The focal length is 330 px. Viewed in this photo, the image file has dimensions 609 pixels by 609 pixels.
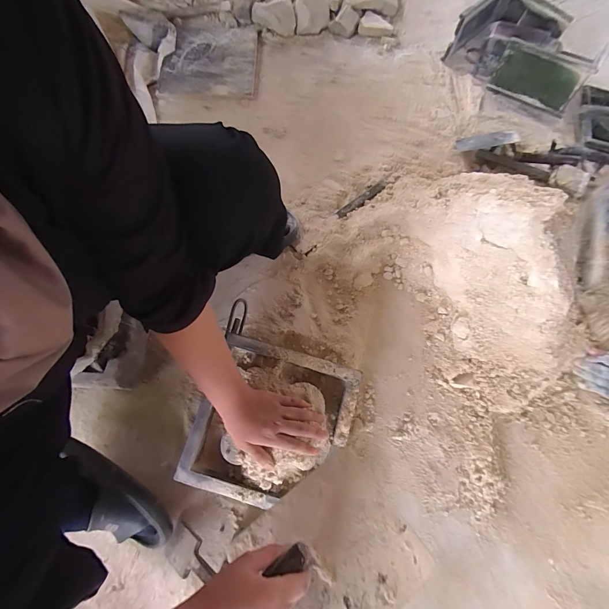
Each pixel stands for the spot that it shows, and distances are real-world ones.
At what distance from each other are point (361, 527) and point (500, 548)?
404mm

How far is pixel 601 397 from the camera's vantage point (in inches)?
27.15

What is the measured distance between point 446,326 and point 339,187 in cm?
39.7

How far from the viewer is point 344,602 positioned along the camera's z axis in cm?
34.6

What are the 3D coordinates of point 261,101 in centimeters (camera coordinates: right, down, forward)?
(-11.1, -52.4, 84.1)

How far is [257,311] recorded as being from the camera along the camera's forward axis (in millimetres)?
690

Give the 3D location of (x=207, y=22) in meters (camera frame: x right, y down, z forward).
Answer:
(-0.265, -0.767, 0.887)

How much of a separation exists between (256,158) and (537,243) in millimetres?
523

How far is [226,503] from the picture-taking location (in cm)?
59.9

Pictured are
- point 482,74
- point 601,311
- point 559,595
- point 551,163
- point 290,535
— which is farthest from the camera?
point 482,74

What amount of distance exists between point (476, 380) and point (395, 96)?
0.743 meters

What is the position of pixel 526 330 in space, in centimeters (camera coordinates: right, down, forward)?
(41.9, 4.9, 61.4)

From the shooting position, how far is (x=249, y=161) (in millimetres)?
354

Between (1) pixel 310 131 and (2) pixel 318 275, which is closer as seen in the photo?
(2) pixel 318 275

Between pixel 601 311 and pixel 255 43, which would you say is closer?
pixel 601 311

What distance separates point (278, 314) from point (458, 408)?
41.6cm

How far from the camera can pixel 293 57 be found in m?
0.875

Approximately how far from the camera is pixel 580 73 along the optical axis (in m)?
0.758

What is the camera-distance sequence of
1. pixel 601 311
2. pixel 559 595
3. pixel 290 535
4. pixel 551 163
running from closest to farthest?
pixel 290 535
pixel 559 595
pixel 601 311
pixel 551 163

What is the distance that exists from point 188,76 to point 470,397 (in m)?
1.018

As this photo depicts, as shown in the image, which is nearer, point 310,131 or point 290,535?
point 290,535

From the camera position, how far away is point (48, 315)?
0.208 metres

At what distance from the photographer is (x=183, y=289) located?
0.340 metres
